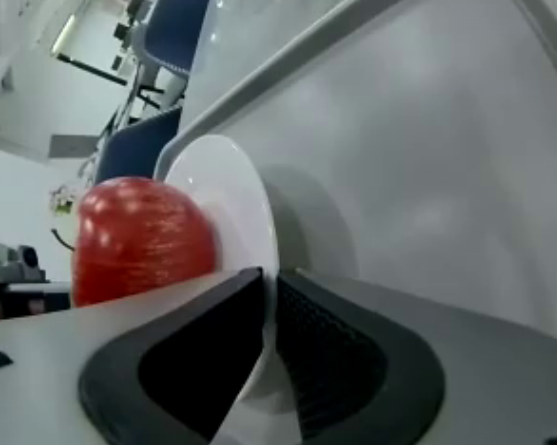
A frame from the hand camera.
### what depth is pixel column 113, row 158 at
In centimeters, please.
I'd estimate 46.4 cm.

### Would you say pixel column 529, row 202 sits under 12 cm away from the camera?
yes

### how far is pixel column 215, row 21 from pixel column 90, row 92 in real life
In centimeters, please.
The distance is about 521.4 cm.

